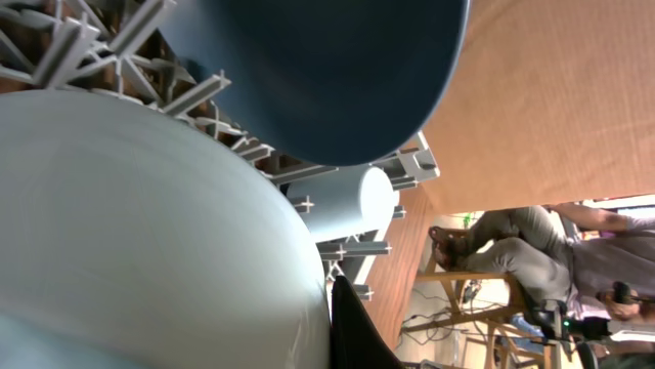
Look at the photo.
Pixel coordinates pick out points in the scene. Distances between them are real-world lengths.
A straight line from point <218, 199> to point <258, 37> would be 0.173 m long.
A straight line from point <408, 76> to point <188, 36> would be 0.152 m long.
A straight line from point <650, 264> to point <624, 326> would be 0.353 m long.
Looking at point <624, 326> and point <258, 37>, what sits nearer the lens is point <258, 37>.
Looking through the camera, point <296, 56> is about 0.208 m away.
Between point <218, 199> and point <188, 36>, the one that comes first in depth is point <218, 199>.
